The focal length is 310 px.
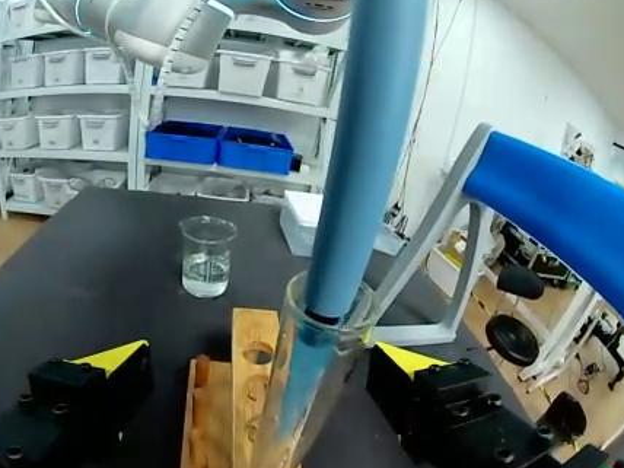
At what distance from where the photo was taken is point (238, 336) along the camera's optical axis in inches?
7.99

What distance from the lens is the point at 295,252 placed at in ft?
1.631

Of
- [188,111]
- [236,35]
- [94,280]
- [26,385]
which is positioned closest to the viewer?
[26,385]

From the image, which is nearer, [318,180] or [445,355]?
[445,355]

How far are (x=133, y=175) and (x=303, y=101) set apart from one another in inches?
43.03

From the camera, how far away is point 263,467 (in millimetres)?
94

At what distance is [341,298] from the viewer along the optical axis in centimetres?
6.5

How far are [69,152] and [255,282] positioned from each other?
5.913 feet

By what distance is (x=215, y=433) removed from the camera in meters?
0.188

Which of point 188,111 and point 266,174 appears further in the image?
point 188,111

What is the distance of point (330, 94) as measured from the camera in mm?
1973

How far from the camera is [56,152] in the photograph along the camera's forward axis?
53.82 inches

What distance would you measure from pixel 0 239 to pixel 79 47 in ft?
4.872

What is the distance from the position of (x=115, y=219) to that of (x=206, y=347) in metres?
0.324

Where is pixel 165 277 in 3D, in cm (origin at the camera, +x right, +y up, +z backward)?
(-18.9, -5.7, -36.4)

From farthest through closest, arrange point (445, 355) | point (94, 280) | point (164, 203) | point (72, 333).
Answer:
point (164, 203) > point (445, 355) > point (94, 280) > point (72, 333)

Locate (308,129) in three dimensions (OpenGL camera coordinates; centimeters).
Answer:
(-1.2, 78.3, -221.3)

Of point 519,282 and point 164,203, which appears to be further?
point 519,282

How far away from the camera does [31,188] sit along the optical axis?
4.730 feet

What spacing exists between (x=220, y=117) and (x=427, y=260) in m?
1.874

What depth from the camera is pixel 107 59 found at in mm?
1250

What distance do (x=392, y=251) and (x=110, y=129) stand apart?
1722 mm

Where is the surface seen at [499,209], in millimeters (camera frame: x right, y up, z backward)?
(159, 21, -223)
